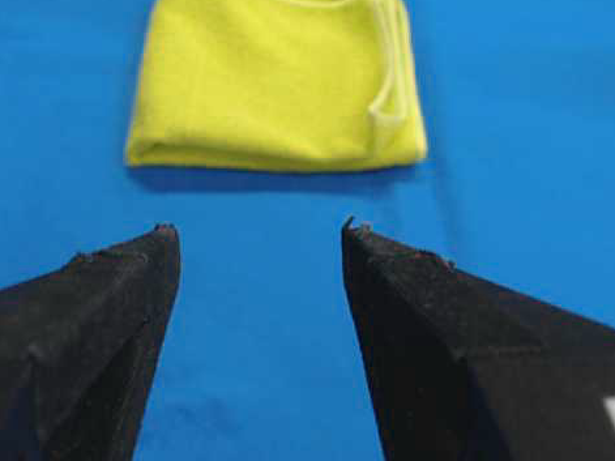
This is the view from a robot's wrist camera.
[request] Any towel in view?
[reply] Yep
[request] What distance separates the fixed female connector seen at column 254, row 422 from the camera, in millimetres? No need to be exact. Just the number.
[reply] No fixed female connector in view
[request] Can you tell how far pixel column 496, row 372 is from the camera, in millimetres? No need to be exact. Just the number.
[reply] 92
